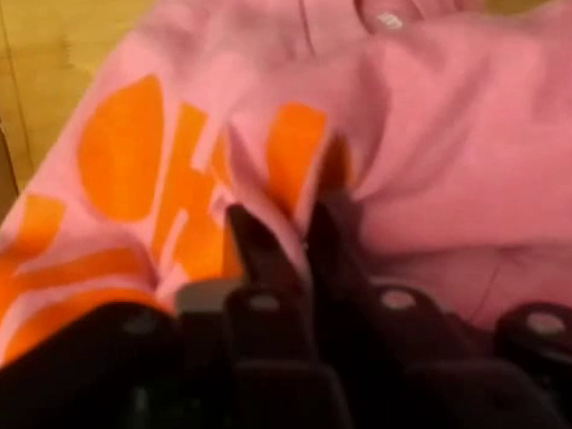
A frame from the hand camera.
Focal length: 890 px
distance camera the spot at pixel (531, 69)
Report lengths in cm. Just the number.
17.8
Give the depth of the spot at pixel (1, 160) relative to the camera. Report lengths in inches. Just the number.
23.8
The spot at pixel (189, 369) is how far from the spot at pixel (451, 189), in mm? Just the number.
74
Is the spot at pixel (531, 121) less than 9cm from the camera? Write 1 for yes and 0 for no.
0
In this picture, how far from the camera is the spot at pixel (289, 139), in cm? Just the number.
16.4
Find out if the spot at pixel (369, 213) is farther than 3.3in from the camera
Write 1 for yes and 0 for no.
1
